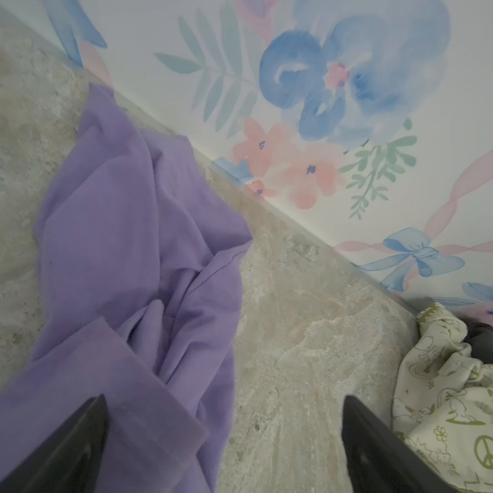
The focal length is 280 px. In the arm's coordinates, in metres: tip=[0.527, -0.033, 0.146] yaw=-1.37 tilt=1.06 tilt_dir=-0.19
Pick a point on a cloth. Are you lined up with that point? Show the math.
Cloth: at (143, 242)
Going straight down, the gripper lands at: (116, 410)
Offset right in the picture ~ -0.009 m (as if seen from straight overhead; perspective puts the point's pixel right of the landing spot)
Offset up in the picture ~ 0.100 m
Picture right, in the arm's axes = (cos(yaw), sin(yaw)) = (cos(-1.37), sin(-1.37)) = (0.199, -0.980)
Picture up, in the arm's axes = (-sin(yaw), cos(yaw)) = (0.980, 0.199)
Move = offset right * picture right + offset up * picture up = -0.009 * (0.199, -0.980) + 0.100 * (0.980, 0.199) = (0.096, 0.029) m
Goal = tip + move = (0.527, -0.033) + (0.096, 0.029) = (0.623, -0.004) m
Length of the move = sqrt(0.096**2 + 0.029**2) = 0.100 m
Lined up (within 0.02 m)? 0.100 >= 0.02, so no
